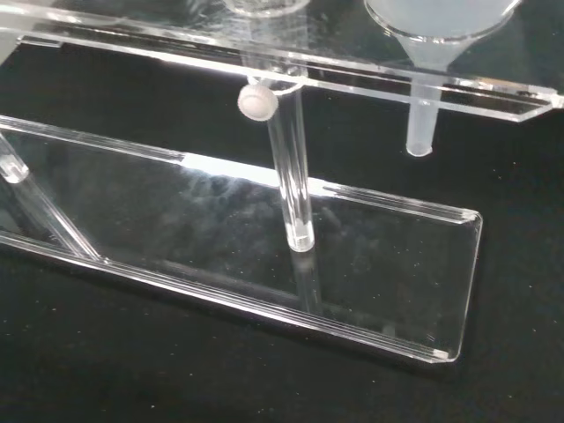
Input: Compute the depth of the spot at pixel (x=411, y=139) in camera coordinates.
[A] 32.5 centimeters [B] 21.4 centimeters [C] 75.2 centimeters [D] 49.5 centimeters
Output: [B] 21.4 centimeters
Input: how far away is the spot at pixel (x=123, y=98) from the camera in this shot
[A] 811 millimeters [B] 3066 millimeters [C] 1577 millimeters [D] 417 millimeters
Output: [D] 417 millimeters
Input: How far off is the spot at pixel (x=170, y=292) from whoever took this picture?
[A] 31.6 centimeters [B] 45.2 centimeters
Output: [A] 31.6 centimeters
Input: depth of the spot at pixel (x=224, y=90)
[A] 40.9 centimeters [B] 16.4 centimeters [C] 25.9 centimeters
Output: [A] 40.9 centimeters
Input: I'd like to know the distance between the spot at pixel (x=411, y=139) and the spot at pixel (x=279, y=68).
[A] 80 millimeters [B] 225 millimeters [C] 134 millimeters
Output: [A] 80 millimeters
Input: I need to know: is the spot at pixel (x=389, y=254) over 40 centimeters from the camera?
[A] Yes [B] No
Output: [B] No
